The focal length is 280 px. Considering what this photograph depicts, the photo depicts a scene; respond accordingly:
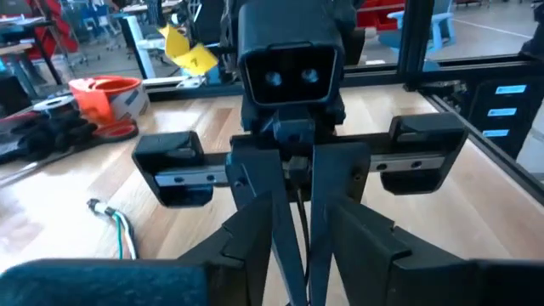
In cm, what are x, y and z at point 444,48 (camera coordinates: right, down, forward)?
(139.3, -87.1, 221.6)

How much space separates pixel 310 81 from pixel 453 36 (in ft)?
8.767

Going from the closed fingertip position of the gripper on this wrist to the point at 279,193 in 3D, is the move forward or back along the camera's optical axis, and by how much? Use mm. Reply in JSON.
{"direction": "forward", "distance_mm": 27}

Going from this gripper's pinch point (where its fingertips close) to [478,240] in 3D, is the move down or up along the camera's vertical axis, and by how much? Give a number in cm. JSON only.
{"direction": "down", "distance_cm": 4.6}

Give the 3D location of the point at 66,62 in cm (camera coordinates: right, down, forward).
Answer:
(-304.3, -136.1, 400.0)

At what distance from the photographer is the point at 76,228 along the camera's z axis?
26.3cm

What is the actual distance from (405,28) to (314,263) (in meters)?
0.484

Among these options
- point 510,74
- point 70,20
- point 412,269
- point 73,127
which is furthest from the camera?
point 70,20

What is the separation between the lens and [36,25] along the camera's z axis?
3.668 meters

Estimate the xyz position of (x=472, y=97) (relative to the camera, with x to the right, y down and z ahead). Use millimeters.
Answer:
(359, -105, 493)

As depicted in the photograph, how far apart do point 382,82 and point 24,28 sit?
15.806 feet

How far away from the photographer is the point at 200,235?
239 millimetres

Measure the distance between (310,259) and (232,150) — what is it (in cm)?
6.7

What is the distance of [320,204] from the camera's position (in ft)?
0.431

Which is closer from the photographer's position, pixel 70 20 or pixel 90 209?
pixel 90 209

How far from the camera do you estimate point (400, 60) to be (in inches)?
19.33

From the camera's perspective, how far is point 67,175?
350 millimetres

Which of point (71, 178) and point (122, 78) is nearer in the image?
point (71, 178)

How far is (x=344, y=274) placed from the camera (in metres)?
0.086

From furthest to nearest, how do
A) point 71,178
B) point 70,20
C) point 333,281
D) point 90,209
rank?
point 70,20
point 71,178
point 90,209
point 333,281

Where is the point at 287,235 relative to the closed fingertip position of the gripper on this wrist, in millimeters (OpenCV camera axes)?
(-4, 17, 15)

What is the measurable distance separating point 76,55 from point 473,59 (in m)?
5.136

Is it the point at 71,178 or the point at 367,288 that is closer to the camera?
the point at 367,288

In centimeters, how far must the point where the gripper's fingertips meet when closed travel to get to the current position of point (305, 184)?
5.0

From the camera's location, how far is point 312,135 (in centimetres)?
14.8

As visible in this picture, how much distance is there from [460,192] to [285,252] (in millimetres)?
213

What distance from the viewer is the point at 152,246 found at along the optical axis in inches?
9.22
